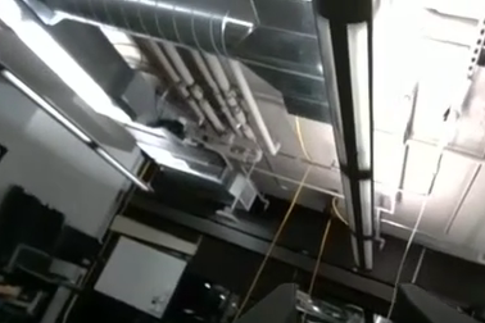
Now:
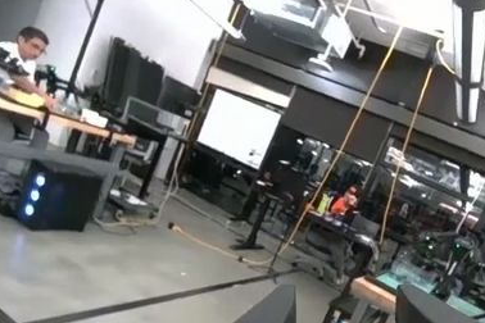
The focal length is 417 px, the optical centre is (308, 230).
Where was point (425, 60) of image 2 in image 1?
[323, 214]
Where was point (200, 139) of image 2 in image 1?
[97, 287]
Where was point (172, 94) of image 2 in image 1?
[70, 242]
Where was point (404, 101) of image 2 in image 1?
[307, 250]
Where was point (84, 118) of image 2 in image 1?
out of view
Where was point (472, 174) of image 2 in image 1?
[376, 316]
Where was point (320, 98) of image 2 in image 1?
[227, 246]
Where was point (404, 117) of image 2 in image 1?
[308, 264]
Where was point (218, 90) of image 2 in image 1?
[122, 238]
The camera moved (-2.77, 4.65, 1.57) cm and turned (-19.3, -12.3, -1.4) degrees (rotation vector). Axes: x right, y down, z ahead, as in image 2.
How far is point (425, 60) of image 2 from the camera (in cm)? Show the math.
Match in image 1: (323, 214)
Lens distortion: small
Corrected for the turn = (323, 214) rotated by (19.3, 12.3, 1.4) degrees = (423, 64)
Shift in y = 64 - 60 = 4 px, too small to triangulate
Depth ~ 512.3 cm
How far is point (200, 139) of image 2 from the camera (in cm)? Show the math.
Match in image 1: (97, 287)
Lens distortion: small
Corrected for the turn = (97, 287) rotated by (19.3, 12.3, 1.4) degrees = (199, 142)
Shift in y = 142 - 139 = 3 px, too small to triangulate
Depth ~ 585.7 cm
